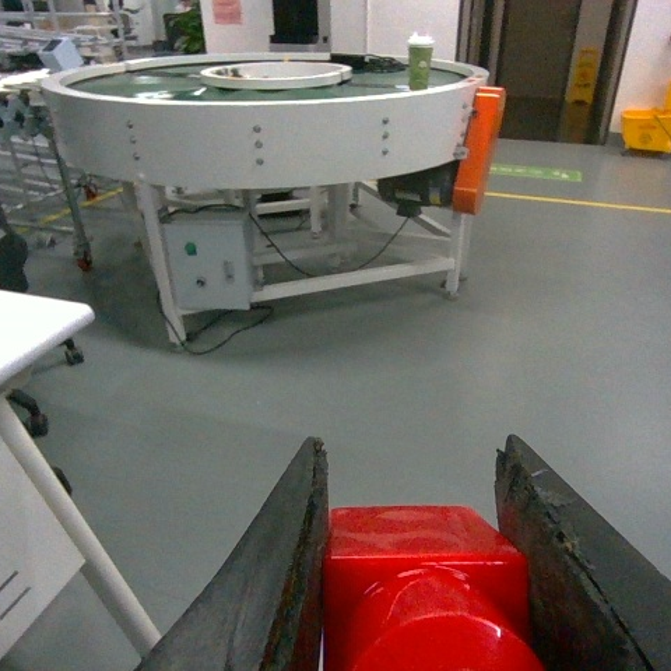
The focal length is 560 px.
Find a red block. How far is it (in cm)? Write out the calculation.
Pixel: (424, 579)
Endpoints: (323, 588), (527, 588)
Span in pixels = 527 − 323 = 204 px
True span ≈ 2.9 cm
Distance from the camera = focal length × true span / span in pixels = 560 × 2.9 / 204 = 8.0 cm
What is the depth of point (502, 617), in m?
0.076
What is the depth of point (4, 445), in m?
0.751
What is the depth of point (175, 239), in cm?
178.0
